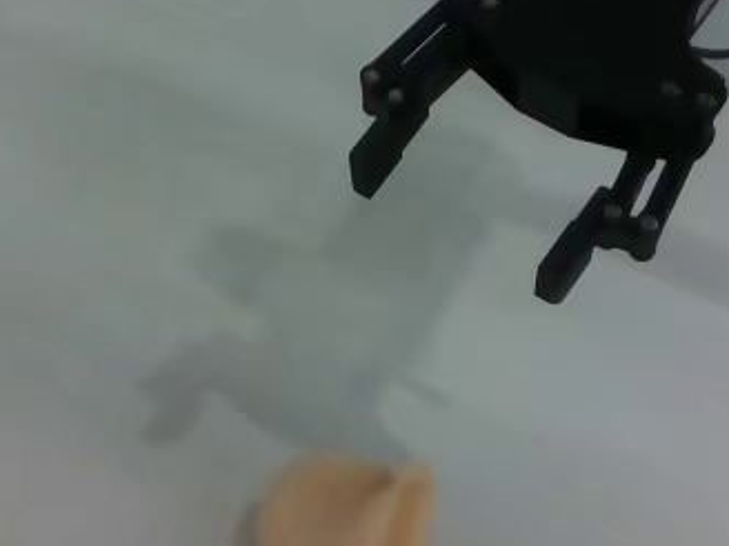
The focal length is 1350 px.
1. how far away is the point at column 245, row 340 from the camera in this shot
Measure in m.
0.536 metres
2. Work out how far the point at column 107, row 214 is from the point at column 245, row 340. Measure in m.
0.093 metres
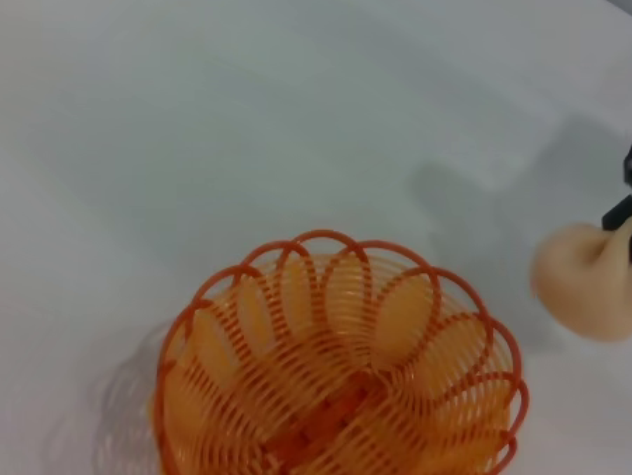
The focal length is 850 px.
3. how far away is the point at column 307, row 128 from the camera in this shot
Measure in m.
0.529 metres
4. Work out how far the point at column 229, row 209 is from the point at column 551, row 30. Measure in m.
0.439 metres
